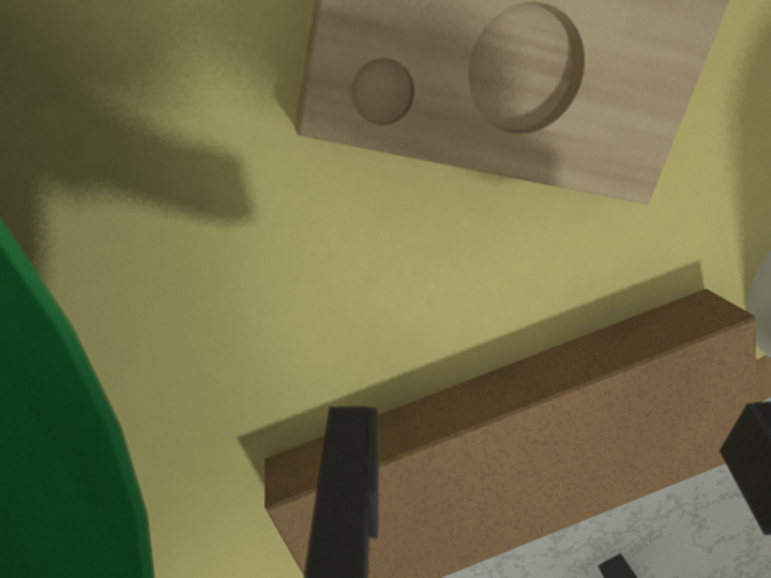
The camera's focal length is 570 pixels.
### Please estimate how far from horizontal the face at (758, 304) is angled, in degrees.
90°

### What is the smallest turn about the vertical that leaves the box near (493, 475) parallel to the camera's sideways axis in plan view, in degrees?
18°

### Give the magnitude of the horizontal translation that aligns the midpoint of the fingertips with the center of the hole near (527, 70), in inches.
2 in

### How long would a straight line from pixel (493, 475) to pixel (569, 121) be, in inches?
4 in

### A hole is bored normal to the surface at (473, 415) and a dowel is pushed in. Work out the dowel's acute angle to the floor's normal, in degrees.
90°

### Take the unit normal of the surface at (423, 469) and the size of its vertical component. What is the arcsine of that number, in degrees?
90°

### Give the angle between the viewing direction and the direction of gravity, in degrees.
26°

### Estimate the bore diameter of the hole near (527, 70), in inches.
1 in

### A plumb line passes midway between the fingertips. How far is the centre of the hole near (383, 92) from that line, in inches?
2 in

